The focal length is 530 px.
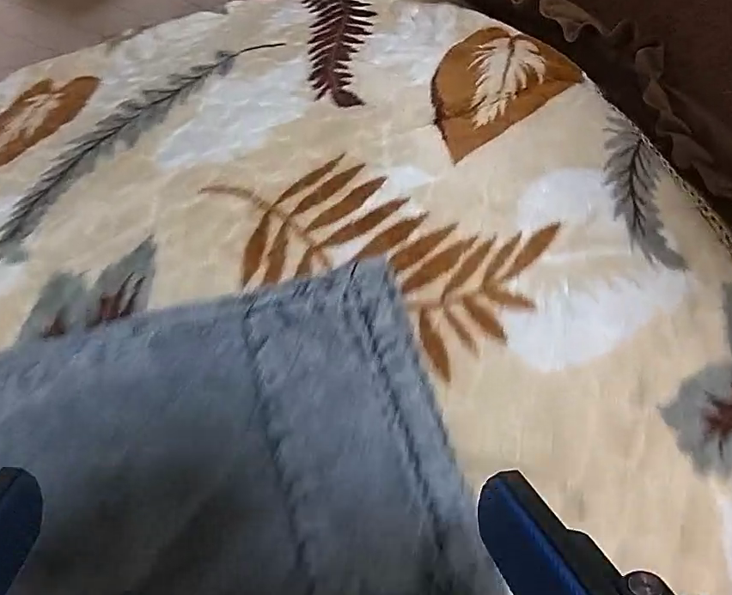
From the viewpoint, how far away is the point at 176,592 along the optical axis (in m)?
0.174

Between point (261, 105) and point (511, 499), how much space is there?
1.053 feet

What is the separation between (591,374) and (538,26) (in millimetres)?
294

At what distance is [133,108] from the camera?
0.357m

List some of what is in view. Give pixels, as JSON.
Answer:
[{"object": "stitched hem band", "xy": [333, 391]}]

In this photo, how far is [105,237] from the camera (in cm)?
27.9

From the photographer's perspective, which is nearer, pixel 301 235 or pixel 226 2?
pixel 301 235

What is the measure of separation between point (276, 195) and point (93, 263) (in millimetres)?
113

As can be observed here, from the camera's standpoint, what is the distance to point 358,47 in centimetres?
40.0

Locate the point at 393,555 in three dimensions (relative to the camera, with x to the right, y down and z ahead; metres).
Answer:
(0.014, 0.099, 0.189)

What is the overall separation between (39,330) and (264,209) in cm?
14.3

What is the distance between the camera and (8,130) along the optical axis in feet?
1.167

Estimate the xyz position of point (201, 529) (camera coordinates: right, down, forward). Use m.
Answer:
(-0.063, 0.094, 0.190)

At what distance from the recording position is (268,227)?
284 millimetres

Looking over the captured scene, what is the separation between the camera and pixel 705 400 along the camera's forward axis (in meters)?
0.226

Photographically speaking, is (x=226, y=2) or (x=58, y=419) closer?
(x=58, y=419)

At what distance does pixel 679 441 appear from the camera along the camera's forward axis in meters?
0.215

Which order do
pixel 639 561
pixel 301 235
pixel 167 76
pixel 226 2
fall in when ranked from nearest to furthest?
pixel 639 561 < pixel 301 235 < pixel 167 76 < pixel 226 2
